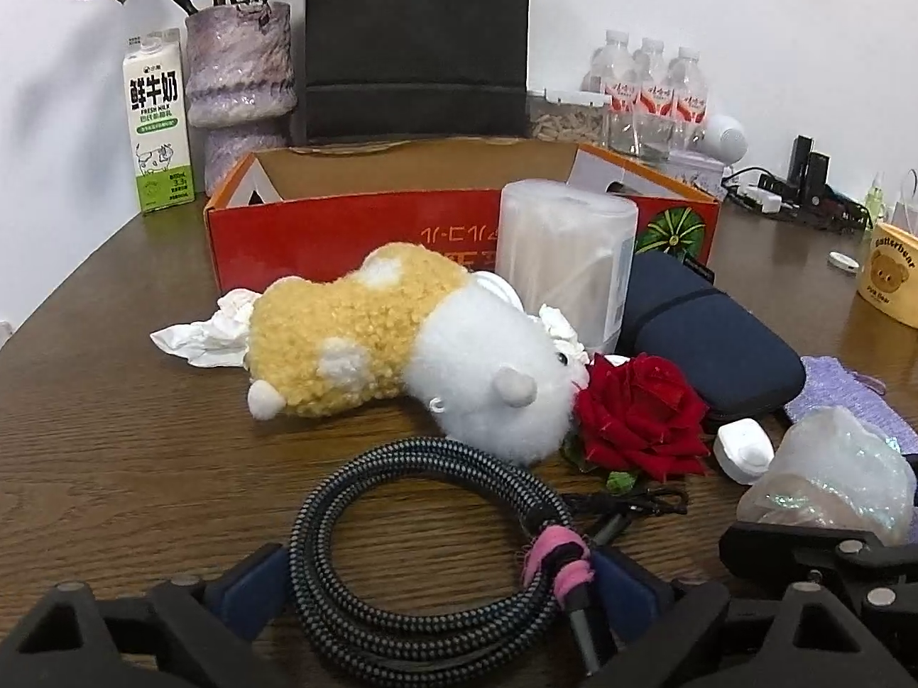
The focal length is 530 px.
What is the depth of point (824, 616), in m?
0.071
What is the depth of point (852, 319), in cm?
34.7
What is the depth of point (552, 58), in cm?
59.9
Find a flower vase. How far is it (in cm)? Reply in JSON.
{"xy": [241, 76], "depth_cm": 46.0}
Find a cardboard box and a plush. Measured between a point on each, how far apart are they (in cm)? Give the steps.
Cardboard box: pixel (309, 214), depth ≈ 26.5 cm
Plush: pixel (411, 323), depth ≈ 20.2 cm
Gap in the image plane ≈ 9.5 cm
Depth gap = 26.5 − 20.2 = 6.3 cm
Straight-line distance = √(gap in the image plane² + depth gap²) = √(9.5² + 6.3²) = 11.4 cm
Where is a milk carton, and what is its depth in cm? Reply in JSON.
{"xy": [155, 86], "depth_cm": 46.5}
